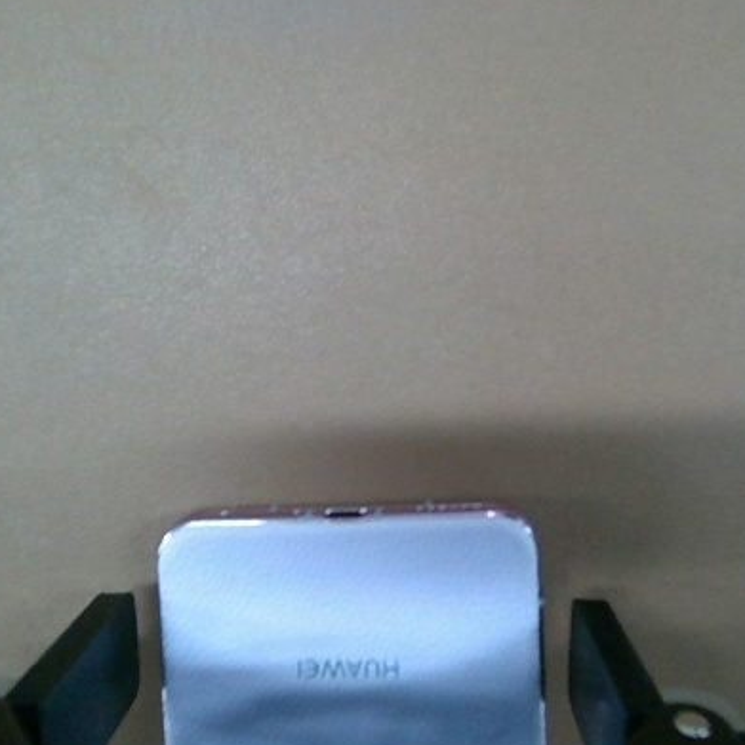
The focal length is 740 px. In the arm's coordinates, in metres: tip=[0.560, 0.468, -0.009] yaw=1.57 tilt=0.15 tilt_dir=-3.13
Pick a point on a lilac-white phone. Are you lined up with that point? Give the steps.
Lilac-white phone: at (345, 660)
Spot straight below the gripper: (360, 616)
Offset right in the image ≈ -0.002 m
Offset up in the image ≈ -0.001 m
Image right, in the arm's axes = (cos(yaw), sin(yaw)) = (cos(1.57), sin(1.57)) = (0.001, 1.000)
Image up, in the arm's axes = (-sin(yaw), cos(yaw)) = (-1.000, 0.001)
Move = offset right · image right + offset up · image up = -0.002 · (0.001, 1.000) + (-0.001) · (-1.000, 0.001) = (0.001, -0.002) m
New position = tip + move = (0.560, 0.468) + (0.001, -0.002) = (0.561, 0.466) m
Distance to move = √(0.001² + (-0.002)²) = 0.002 m
Lined up (within 0.02 m)? 0.002 < 0.02, so yes
